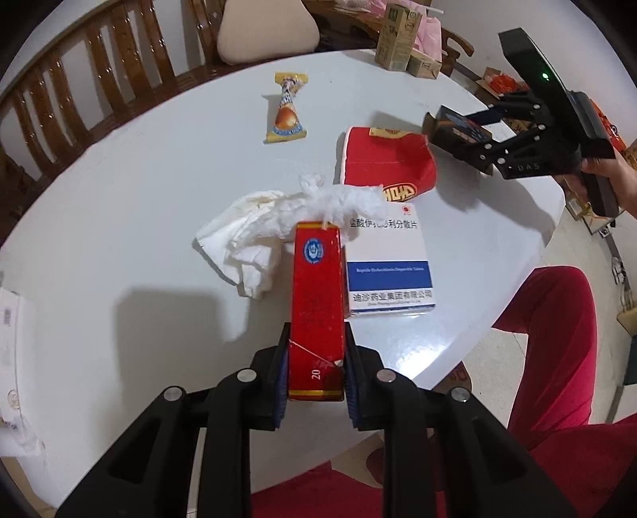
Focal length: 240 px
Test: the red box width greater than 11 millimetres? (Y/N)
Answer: Y
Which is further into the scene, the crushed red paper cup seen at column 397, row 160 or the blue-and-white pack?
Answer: The crushed red paper cup
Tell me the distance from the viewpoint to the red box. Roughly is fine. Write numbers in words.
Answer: One hundred millimetres
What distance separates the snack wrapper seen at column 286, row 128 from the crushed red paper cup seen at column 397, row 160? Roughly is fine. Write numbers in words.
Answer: One hundred nine millimetres
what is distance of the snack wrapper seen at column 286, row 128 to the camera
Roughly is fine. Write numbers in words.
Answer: Two hundred seven millimetres
